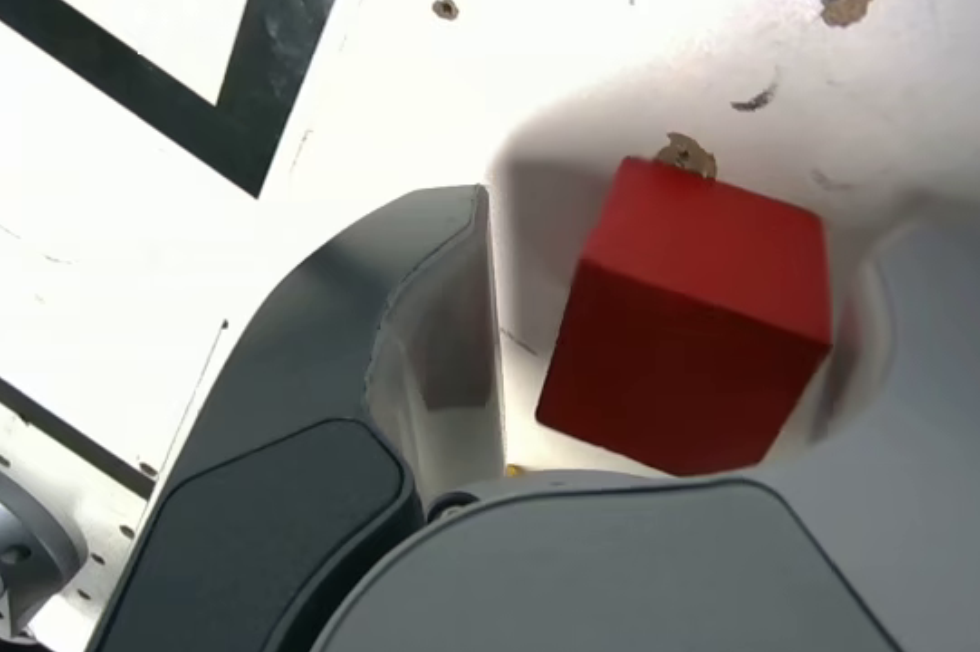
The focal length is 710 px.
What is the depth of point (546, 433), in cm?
19.2
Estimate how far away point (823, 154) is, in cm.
12.8
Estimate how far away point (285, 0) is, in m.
0.15
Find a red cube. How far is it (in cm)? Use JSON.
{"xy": [683, 321], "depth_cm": 10.7}
